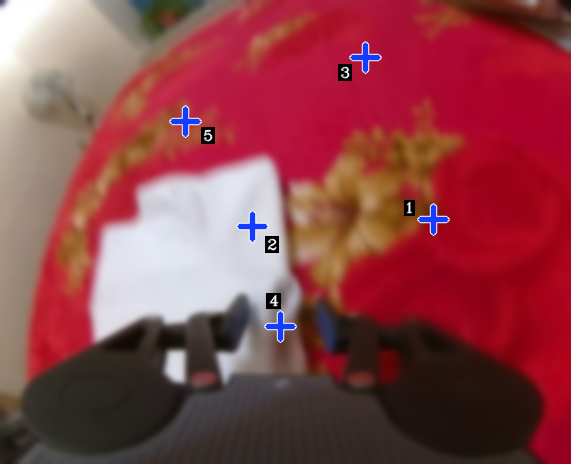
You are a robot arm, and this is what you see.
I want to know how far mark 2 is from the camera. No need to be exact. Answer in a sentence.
The depth is 21 centimeters.

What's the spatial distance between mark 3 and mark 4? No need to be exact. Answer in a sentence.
I'd say 42 centimeters.

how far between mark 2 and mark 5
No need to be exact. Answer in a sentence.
The distance is about 39 centimeters.

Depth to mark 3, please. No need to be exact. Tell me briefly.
Roughly 35 centimeters.

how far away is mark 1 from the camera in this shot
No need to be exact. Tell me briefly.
Somewhere near 20 centimeters.

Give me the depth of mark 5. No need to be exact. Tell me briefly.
48 centimeters from the camera.

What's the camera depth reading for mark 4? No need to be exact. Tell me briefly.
17 centimeters, roughly.

